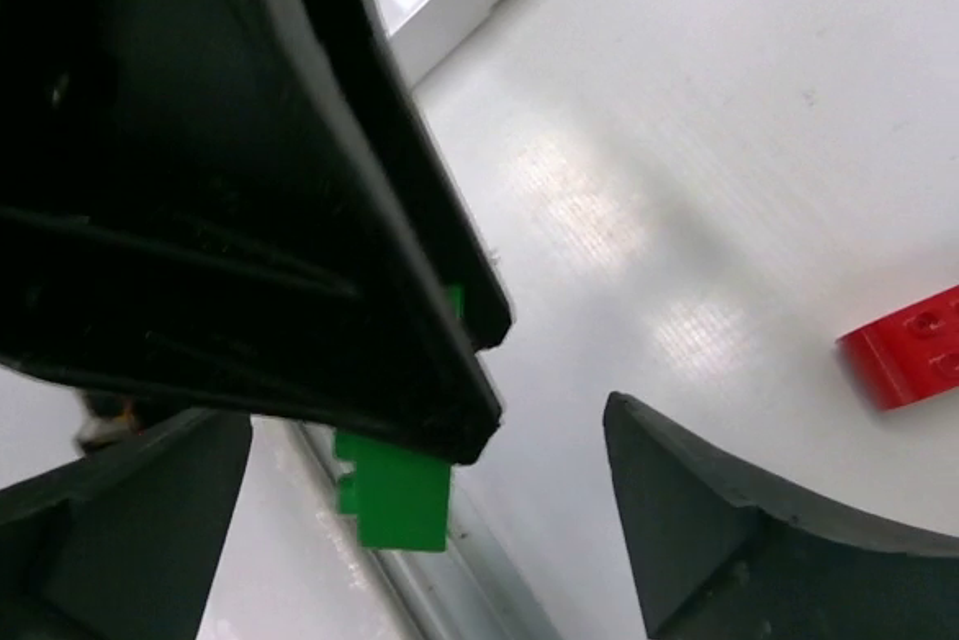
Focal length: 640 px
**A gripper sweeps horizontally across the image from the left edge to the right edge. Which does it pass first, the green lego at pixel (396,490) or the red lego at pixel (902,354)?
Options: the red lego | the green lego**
the green lego

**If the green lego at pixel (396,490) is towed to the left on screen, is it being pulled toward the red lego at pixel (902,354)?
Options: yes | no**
no

